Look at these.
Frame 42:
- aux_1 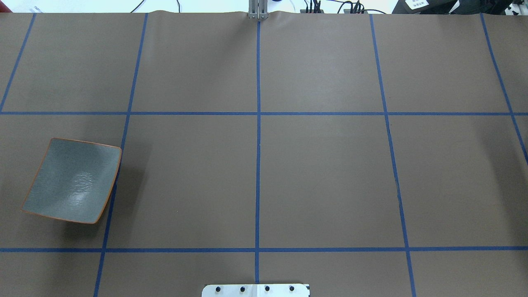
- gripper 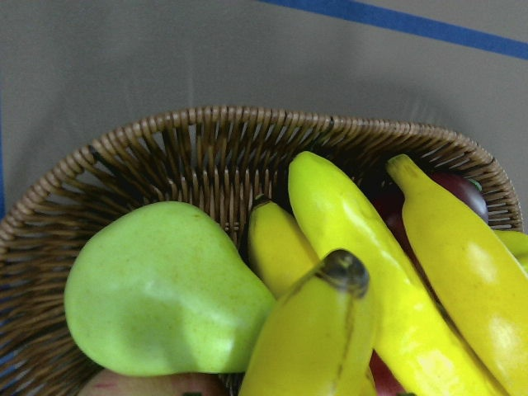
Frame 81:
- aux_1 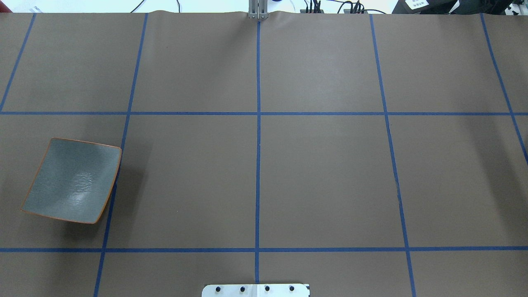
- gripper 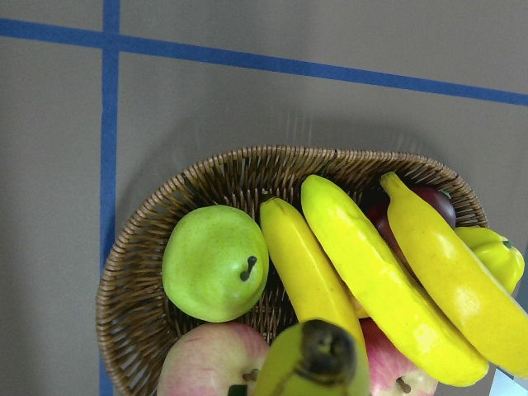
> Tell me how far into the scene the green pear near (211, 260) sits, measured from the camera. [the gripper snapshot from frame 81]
9.1 in
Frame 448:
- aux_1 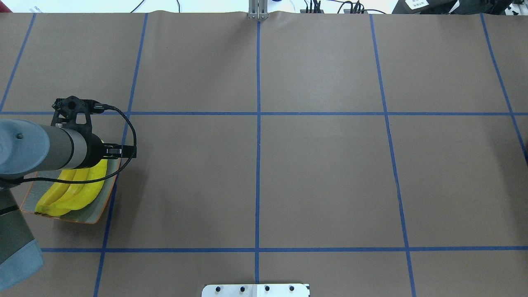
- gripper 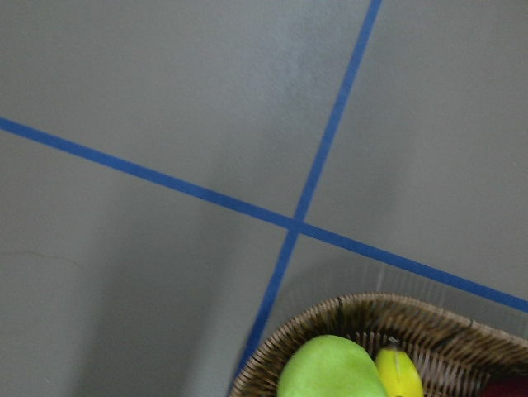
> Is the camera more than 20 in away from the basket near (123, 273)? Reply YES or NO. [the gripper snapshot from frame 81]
NO
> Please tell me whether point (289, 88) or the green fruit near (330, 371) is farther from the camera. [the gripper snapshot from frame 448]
point (289, 88)
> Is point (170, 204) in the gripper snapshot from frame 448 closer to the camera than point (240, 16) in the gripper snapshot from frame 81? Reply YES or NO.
NO
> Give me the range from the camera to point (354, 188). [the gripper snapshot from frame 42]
6.7 in
